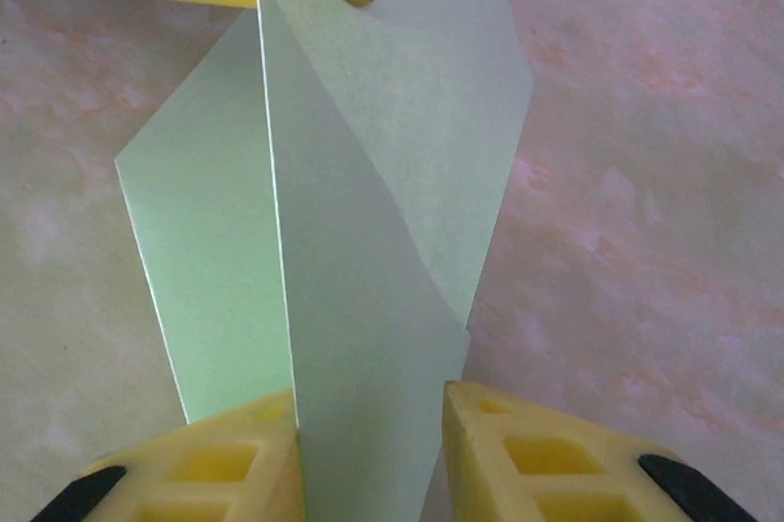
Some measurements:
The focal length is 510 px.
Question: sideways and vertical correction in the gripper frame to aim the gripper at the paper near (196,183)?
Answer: left: 0.046m, up: 0.025m

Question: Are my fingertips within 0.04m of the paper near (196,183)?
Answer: no

